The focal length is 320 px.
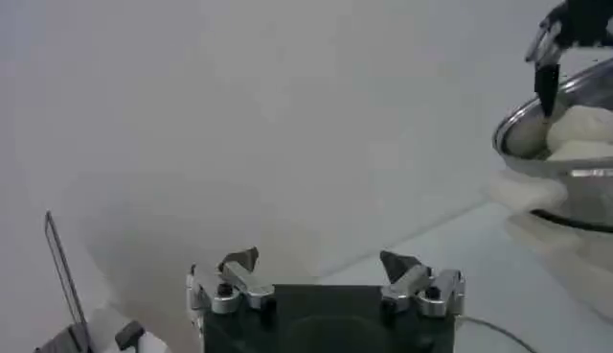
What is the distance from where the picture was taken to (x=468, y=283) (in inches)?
20.52

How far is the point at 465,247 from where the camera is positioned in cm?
59.8

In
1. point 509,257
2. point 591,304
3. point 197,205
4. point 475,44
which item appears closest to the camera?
point 591,304

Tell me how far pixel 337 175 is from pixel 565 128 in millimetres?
406

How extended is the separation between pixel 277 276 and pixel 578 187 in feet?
2.193

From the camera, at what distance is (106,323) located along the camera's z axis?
70.8cm

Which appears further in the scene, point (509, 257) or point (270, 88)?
point (270, 88)

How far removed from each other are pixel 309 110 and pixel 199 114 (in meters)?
0.243

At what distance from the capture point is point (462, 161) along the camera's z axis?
2.184 ft

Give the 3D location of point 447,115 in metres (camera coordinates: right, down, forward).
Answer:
(0.291, -0.124, 0.639)

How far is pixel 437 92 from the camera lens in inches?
24.69

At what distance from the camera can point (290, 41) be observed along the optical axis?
0.624m

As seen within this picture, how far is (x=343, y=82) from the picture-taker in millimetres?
641

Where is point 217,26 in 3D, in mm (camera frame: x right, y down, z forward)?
(-172, -299, 626)

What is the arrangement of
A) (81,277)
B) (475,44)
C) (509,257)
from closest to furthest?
1. (509,257)
2. (475,44)
3. (81,277)

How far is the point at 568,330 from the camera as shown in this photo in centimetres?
37.2

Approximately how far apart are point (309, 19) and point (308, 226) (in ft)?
1.468

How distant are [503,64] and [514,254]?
351 mm

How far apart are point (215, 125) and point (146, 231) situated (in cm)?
34.8

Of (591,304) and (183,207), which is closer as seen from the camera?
(591,304)

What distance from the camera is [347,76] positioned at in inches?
25.04

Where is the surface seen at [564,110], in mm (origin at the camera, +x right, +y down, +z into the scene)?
(361, -91, 435)

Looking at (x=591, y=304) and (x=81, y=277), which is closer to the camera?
(x=591, y=304)
